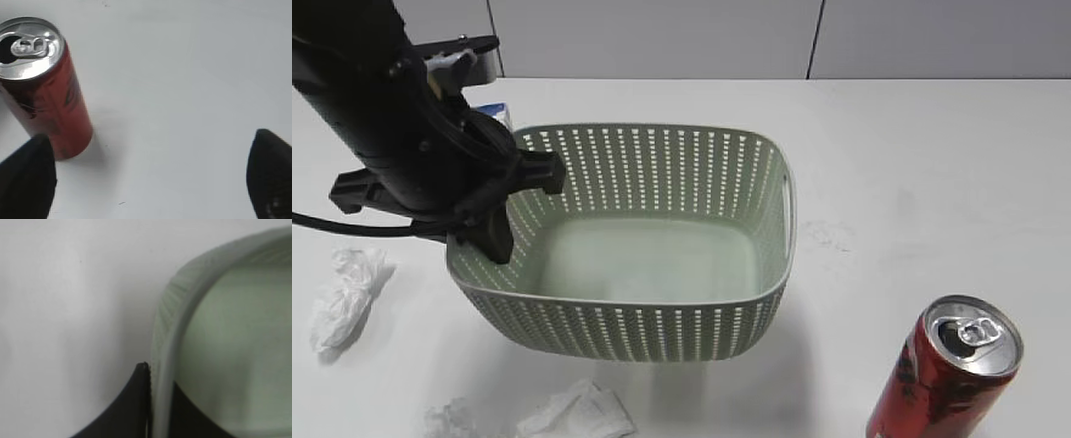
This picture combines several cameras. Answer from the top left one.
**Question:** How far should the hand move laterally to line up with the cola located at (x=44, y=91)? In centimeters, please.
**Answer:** 7.1cm to the left.

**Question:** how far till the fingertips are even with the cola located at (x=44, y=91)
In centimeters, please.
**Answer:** 11.0cm along the approach axis.

